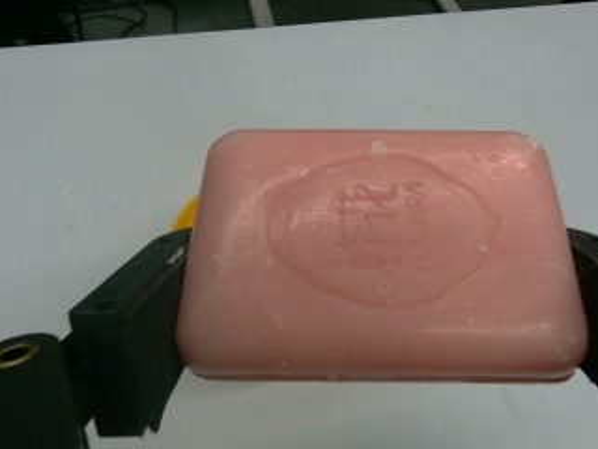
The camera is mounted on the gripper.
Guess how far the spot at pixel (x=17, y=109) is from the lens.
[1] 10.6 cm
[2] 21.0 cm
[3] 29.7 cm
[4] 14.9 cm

[3]

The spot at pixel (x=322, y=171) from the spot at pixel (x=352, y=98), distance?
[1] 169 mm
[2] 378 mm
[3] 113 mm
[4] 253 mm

[4]

